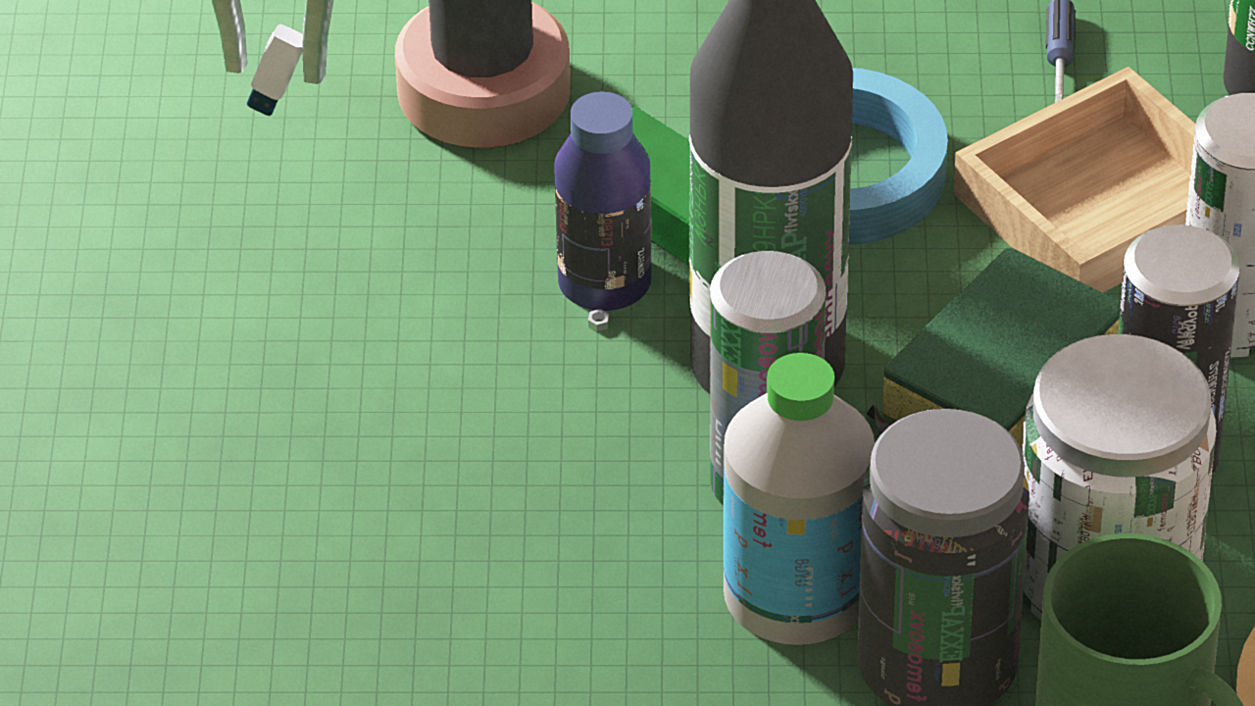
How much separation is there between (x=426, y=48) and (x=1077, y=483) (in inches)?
19.39

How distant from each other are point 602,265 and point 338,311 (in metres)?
0.135

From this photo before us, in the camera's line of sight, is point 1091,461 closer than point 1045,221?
Yes

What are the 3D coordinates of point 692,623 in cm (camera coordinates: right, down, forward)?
(3.0, 12.6, 229.3)

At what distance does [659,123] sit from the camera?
249.4cm

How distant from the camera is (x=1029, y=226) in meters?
2.446

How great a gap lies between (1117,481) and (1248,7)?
1.271ft

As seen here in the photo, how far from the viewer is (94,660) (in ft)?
7.483

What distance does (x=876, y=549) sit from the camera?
218.9cm

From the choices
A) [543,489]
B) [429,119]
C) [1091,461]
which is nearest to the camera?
[1091,461]

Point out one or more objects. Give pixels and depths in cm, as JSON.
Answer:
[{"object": "jar", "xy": [1115, 450], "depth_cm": 219.3}]

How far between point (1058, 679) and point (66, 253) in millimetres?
594

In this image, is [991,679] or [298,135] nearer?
[991,679]

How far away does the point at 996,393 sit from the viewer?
2353mm

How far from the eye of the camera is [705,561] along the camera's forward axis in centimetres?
232.1

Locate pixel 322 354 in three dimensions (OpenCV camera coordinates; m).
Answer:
(-0.150, 0.001, 2.421)

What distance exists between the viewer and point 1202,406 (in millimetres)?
2212

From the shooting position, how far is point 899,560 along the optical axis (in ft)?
7.146
